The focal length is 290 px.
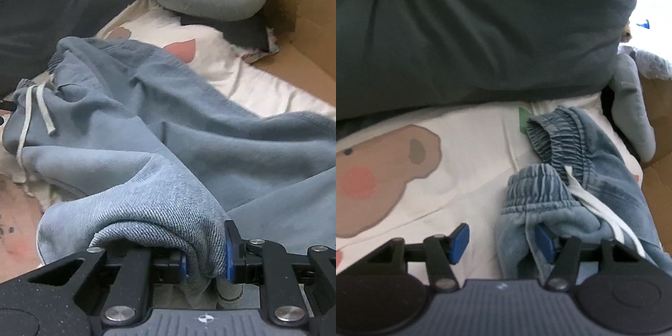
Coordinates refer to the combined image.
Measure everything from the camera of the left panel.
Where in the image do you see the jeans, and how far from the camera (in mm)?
(210,147), 390 mm

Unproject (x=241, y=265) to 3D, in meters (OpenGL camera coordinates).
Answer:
(0.024, -0.032, -0.089)

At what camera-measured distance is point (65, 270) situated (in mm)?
84

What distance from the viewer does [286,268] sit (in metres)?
0.077

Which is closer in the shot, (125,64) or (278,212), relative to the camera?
(278,212)

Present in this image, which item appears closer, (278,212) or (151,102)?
(278,212)

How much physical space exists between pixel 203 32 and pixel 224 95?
0.155 meters

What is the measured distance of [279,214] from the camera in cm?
33.2

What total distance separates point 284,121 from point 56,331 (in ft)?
1.328

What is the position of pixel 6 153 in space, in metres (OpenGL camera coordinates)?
(-0.331, 0.027, -0.516)

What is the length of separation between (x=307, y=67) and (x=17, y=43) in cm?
67.7

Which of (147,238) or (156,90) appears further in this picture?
(156,90)

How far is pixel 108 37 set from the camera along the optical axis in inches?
24.51

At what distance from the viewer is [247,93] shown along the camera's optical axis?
0.491 meters

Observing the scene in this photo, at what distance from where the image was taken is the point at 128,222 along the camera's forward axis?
0.107 m

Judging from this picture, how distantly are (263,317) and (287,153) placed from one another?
34.5 cm

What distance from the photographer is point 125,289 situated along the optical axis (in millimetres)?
71

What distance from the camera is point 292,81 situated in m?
0.530
